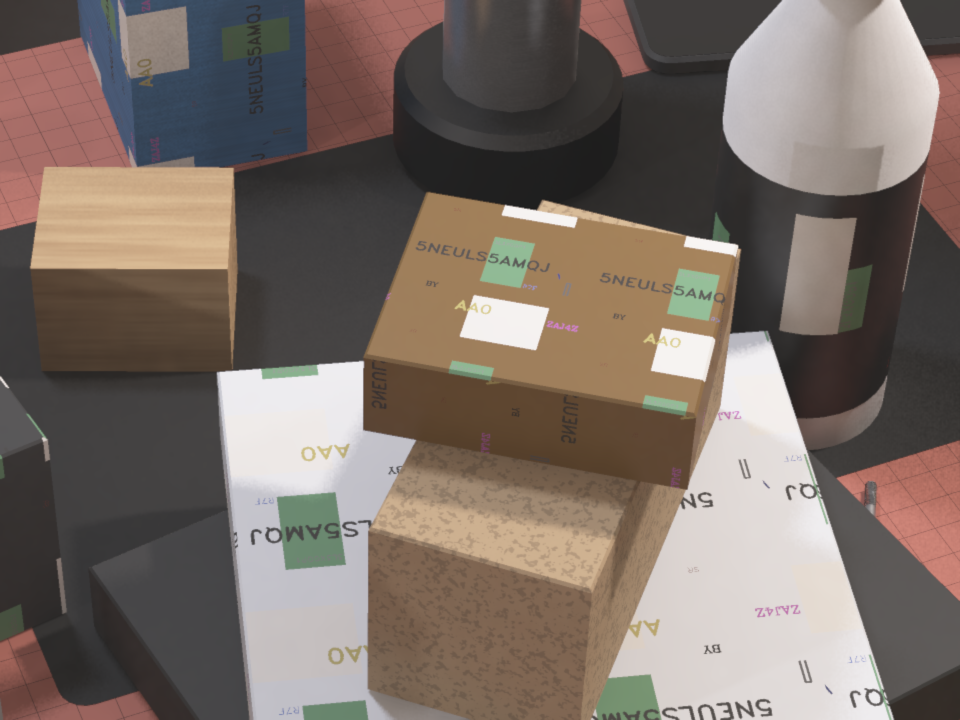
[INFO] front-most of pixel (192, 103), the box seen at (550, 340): the box seen at (550, 340)
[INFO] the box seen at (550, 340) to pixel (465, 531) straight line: 6 cm
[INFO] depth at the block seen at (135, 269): 89 cm
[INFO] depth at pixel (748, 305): 87 cm
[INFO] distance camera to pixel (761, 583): 78 cm
